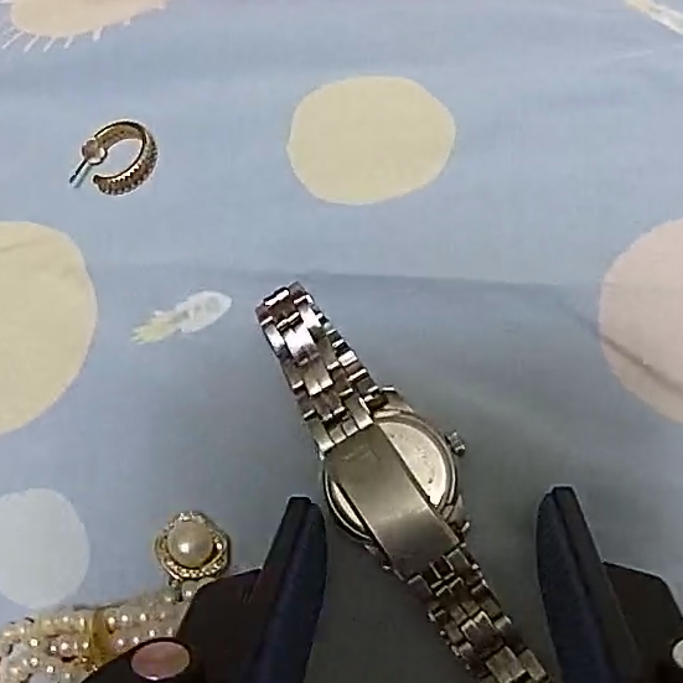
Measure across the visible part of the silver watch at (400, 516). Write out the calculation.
Real size ~ 2.0 cm
Opposite edges: (366, 546), (458, 469)
Size in the image = sqrt((458 - 366)**2 + (546 - 469)**2) = 120 px
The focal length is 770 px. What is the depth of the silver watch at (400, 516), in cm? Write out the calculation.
Depth = focal length * real size / size in the image = 770 * 2.0 / 120 = 12.8 cm
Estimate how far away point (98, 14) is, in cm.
17.8
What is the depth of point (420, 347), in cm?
13.9
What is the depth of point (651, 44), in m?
0.161
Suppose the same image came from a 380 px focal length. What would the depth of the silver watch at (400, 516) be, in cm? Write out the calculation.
Depth = focal length * real size / size in the image = 380 * 2.0 / 120 = 6.3 cm
